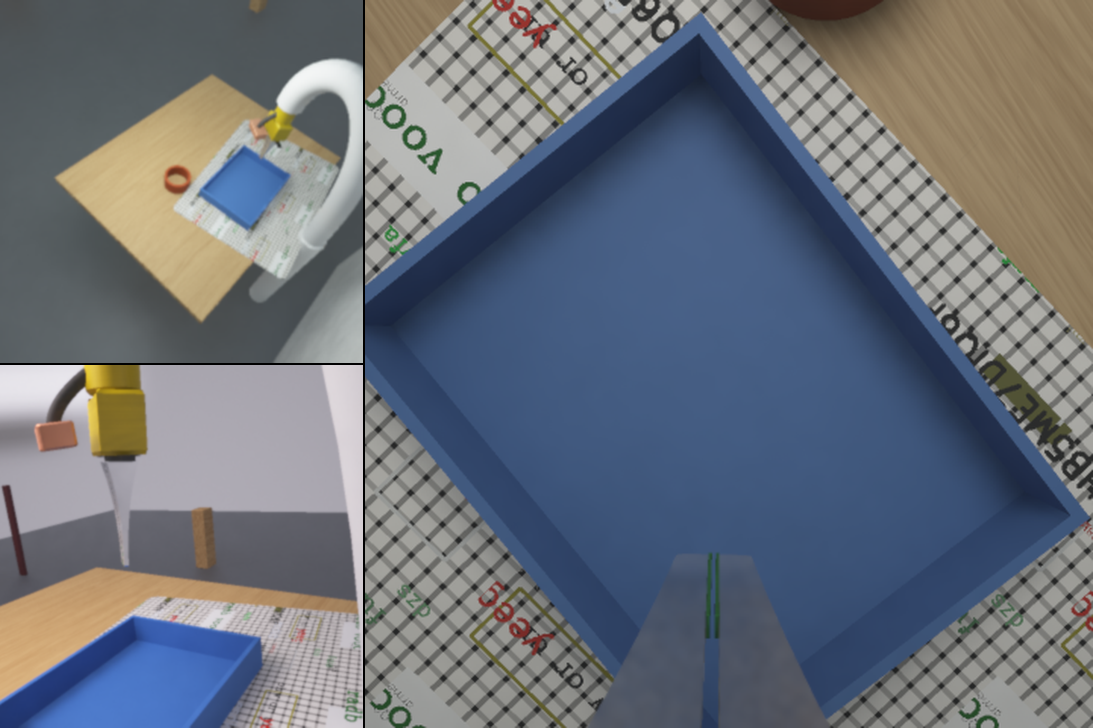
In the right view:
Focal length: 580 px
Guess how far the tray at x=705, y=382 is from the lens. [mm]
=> Somewhere near 295 mm.
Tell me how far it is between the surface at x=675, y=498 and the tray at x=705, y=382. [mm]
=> The distance is about 61 mm.
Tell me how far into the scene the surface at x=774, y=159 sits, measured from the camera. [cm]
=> Depth: 27.9 cm.
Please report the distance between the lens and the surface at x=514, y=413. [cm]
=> Approximately 29.4 cm.
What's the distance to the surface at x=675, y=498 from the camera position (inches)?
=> It's about 11.7 in away.
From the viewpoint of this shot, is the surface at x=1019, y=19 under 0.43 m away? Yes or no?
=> yes
